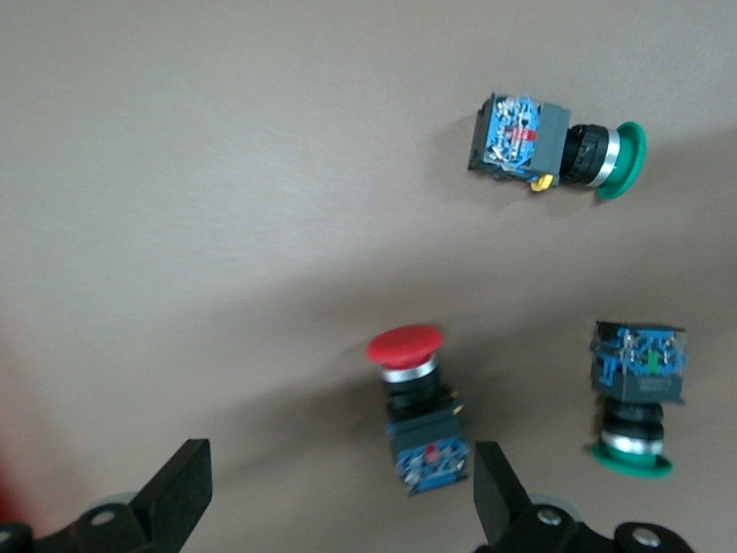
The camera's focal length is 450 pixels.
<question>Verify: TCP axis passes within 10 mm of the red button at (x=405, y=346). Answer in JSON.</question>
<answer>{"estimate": false}</answer>
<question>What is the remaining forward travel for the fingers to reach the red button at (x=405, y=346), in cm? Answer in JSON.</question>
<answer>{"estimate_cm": 5.7}</answer>
